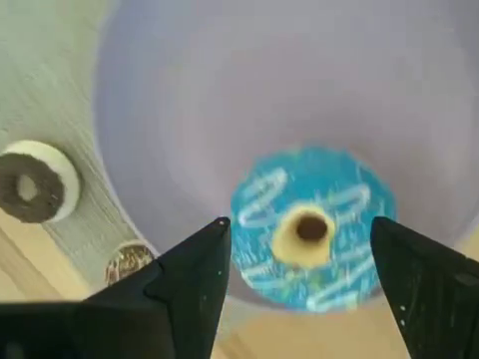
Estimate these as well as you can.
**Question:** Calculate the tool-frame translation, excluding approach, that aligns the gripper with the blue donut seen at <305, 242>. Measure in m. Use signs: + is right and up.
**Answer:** 0.003, -0.029

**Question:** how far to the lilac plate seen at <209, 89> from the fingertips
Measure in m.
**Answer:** 0.105

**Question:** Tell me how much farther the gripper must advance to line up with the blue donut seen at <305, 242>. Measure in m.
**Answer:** 0.044

